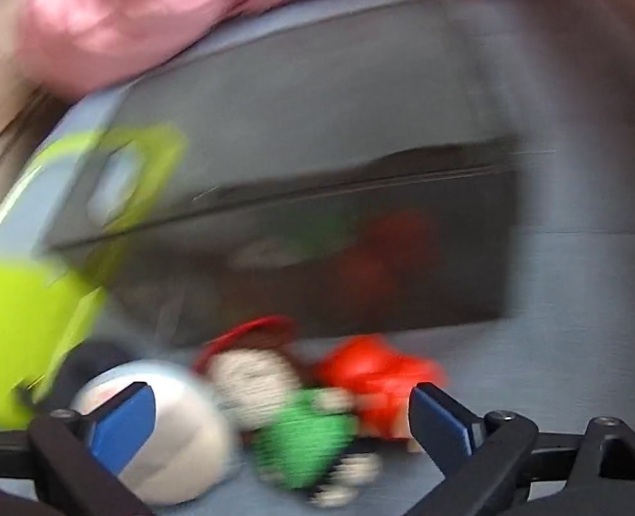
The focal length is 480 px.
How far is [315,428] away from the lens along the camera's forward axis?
0.254m

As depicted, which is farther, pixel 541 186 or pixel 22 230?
pixel 22 230

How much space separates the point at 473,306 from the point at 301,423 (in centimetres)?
13.0

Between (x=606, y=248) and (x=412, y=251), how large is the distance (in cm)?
18.5

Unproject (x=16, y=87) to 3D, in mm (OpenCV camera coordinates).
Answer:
(-674, -400, 889)

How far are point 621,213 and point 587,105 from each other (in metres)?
0.155

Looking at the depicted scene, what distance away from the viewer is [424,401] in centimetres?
11.8

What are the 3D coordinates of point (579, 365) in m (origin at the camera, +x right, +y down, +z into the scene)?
(0.171, 0.067, 0.274)

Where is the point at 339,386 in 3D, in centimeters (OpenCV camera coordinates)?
(1.3, 7.3, 26.8)

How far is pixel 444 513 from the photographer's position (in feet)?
0.200

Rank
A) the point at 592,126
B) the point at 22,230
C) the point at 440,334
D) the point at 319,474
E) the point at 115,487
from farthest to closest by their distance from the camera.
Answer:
the point at 22,230, the point at 592,126, the point at 440,334, the point at 319,474, the point at 115,487

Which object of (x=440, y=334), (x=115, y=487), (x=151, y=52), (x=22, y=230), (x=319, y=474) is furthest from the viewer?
(x=151, y=52)

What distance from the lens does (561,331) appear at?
0.292 m

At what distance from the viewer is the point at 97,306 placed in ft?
1.304

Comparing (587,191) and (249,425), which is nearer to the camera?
(249,425)

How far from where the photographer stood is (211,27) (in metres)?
0.675

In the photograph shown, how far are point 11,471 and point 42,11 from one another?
758mm

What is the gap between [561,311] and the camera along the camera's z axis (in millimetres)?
300

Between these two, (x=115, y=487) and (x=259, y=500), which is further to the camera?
(x=259, y=500)

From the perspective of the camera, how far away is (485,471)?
71 millimetres

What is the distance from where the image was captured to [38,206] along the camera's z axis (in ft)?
1.689

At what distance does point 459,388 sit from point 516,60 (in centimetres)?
40.8

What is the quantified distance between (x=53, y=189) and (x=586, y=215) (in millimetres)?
575
